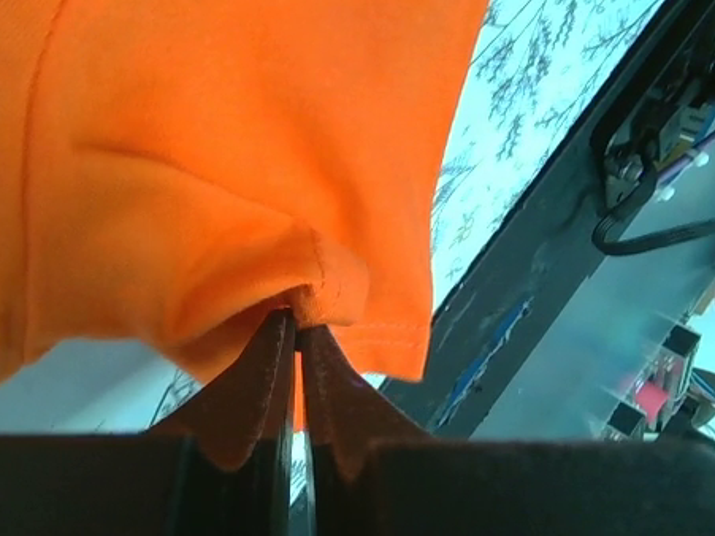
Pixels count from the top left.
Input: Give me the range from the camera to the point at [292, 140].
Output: Roughly 13.8cm
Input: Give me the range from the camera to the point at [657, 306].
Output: Roughly 58.2cm
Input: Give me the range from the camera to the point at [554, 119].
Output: Roughly 24.3cm
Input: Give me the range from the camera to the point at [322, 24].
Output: Roughly 12.9cm
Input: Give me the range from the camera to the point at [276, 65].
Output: Roughly 12.6cm
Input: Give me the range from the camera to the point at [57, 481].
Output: Roughly 3.1cm
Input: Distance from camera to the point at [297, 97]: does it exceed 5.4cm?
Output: Yes
